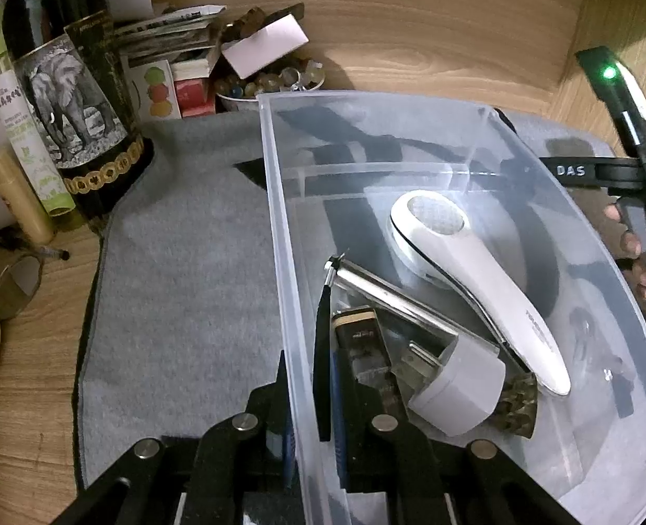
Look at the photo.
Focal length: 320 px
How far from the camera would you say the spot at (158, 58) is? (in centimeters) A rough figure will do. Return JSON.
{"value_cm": 18}

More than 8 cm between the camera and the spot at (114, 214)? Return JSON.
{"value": true}

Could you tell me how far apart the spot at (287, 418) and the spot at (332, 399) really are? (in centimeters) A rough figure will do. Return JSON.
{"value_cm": 2}

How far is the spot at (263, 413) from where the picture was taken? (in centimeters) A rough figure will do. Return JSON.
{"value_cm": 8}

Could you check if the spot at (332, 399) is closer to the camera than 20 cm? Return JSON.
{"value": true}

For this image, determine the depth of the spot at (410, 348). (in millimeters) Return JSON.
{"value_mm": 144}

